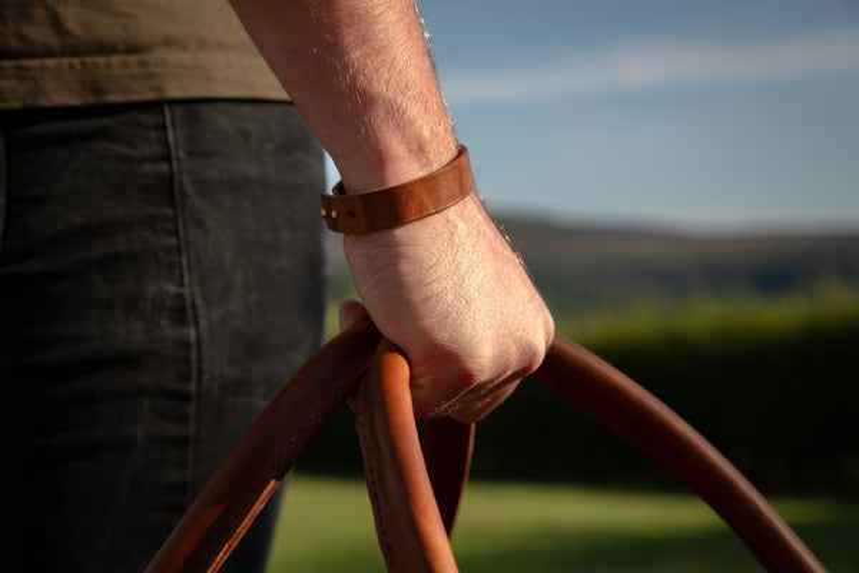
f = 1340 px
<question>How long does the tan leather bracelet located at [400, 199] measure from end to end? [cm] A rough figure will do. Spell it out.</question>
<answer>Seven centimetres.</answer>
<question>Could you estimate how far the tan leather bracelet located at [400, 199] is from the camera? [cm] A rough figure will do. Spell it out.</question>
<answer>Sixty-two centimetres.</answer>
